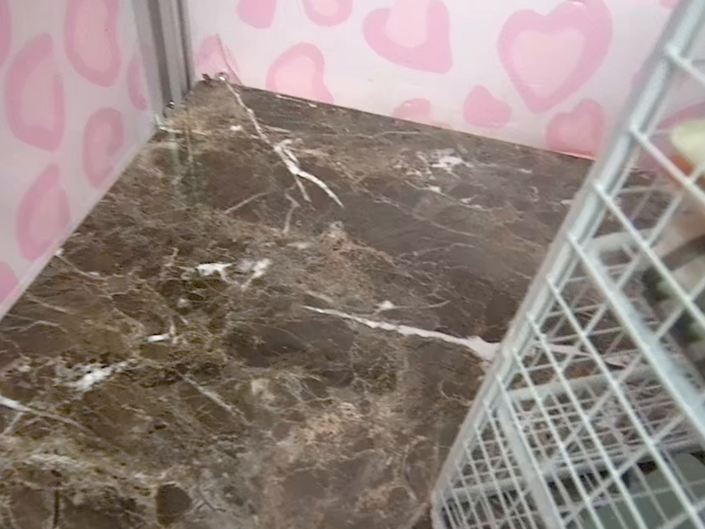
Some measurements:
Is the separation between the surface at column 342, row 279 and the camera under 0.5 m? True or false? True.
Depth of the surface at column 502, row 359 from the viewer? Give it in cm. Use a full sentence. The camera is separated from the surface at column 502, row 359 by 16.2 cm.
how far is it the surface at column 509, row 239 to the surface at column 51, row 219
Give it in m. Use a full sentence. The direct distance between the surface at column 509, row 239 and the surface at column 51, row 219 works out to 0.314 m.
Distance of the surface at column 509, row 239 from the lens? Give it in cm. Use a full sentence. From where the picture was taken, the surface at column 509, row 239 is about 36.7 cm away.
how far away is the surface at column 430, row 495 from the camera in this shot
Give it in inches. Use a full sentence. The depth of the surface at column 430, row 495 is 9.3 in.
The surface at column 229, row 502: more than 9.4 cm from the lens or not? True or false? True.
